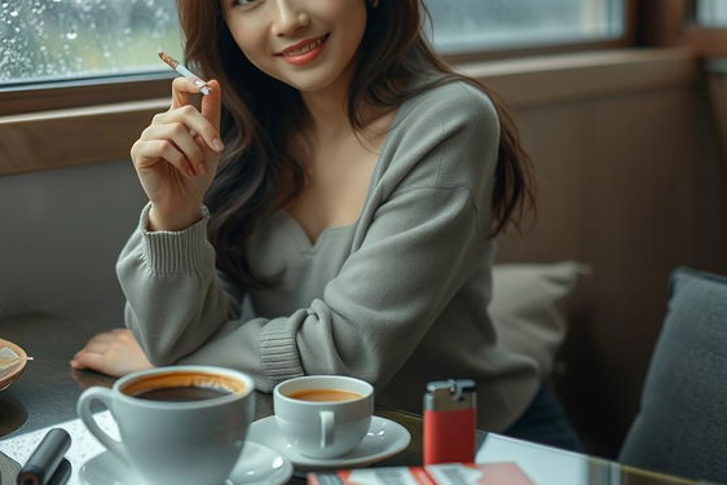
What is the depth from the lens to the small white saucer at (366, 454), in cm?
97.6
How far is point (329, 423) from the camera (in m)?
0.94
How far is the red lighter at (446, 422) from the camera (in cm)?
87.7
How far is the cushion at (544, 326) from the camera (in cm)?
200.8
